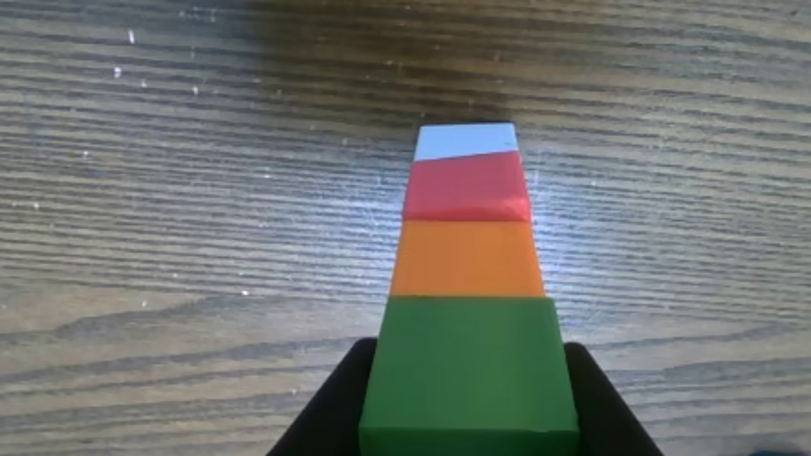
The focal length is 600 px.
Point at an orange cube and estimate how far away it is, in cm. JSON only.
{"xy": [465, 259], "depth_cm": 10.5}
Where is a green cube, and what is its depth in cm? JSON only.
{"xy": [471, 387], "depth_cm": 7.9}
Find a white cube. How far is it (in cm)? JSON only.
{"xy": [465, 141], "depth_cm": 15.1}
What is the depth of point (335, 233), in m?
0.179
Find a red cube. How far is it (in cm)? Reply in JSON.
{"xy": [471, 189], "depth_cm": 12.6}
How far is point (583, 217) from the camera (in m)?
0.178
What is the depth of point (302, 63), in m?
0.159
